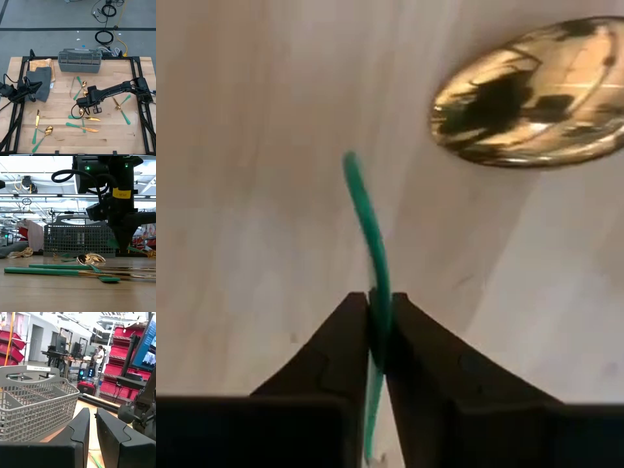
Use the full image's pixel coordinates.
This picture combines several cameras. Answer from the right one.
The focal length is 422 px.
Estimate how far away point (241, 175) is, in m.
0.12
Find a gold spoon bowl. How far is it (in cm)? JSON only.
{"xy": [555, 88], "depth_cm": 12.1}
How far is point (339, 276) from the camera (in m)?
0.14
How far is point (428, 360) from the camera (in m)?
0.07
